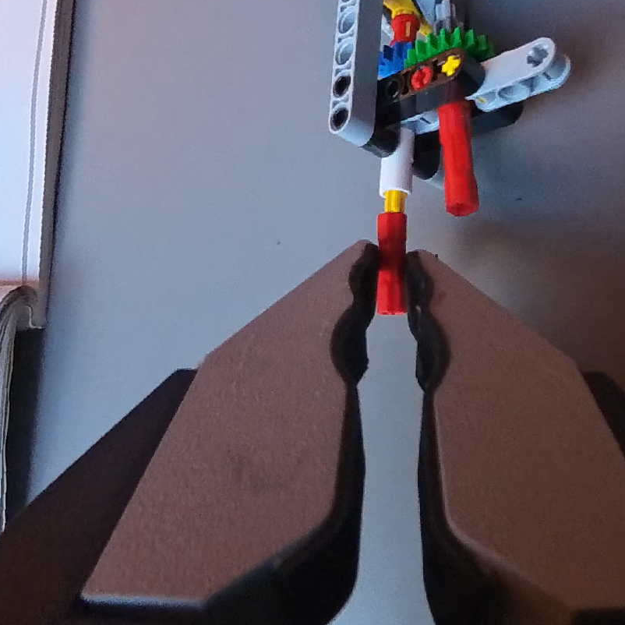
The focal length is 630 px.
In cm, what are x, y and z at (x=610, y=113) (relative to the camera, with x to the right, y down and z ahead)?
(7.5, -5.0, 14.7)

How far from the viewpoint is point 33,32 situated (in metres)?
0.260

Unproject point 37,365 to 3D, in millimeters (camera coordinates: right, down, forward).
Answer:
(-91, 18, 230)

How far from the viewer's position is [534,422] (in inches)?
3.27

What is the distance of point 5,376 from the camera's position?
8.62 inches

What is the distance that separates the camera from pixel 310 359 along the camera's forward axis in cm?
9.9

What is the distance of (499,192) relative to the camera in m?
0.158

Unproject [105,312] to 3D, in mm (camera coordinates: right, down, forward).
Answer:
(-66, -1, 220)

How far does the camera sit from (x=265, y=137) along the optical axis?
0.200 metres

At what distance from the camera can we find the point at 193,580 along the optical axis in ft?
0.226

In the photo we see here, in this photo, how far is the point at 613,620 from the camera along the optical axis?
60 mm

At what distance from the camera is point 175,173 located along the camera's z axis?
216 millimetres
